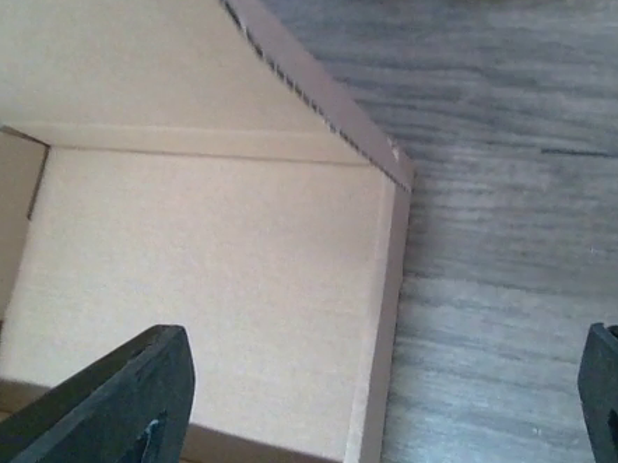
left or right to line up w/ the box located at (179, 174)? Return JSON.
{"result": "left"}
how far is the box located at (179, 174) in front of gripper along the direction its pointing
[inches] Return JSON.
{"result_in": 6}
